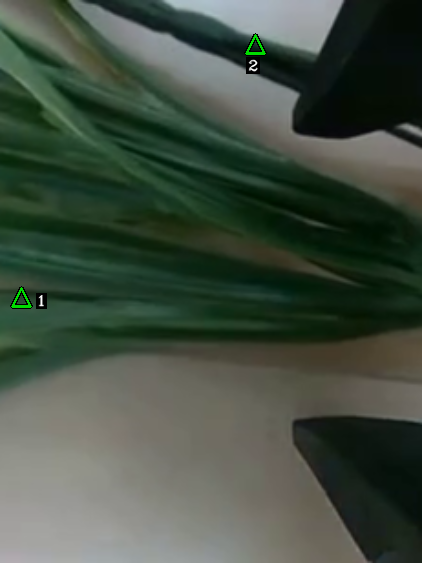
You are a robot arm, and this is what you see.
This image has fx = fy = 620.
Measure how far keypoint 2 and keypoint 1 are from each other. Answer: ~3.0 inches
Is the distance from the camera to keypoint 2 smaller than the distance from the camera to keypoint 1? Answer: No
